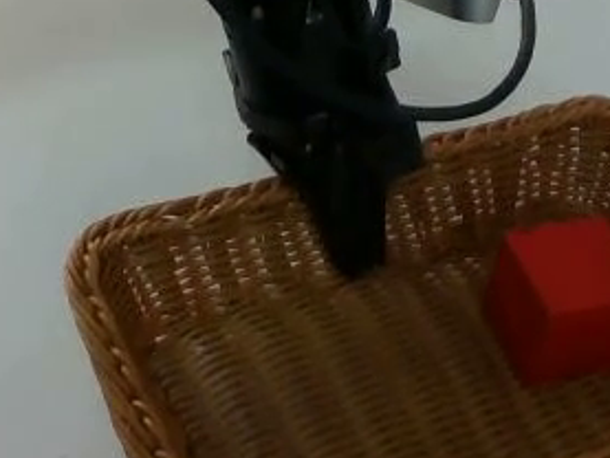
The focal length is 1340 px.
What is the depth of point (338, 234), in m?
0.558
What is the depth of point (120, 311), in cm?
56.5
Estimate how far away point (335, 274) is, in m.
0.622
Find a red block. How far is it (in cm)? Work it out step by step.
Pixel: (569, 298)
Endpoints: (556, 224), (583, 376)
Size in the image = √((583 − 556)² + (376 − 224)²) = 154 px
Physical size ≈ 7.0 cm
Distance = focal length × physical size ÷ size in the image = 1340 × 7.0 ÷ 154 = 60.9 cm
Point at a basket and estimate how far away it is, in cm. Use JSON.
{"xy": [291, 406], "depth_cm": 58.3}
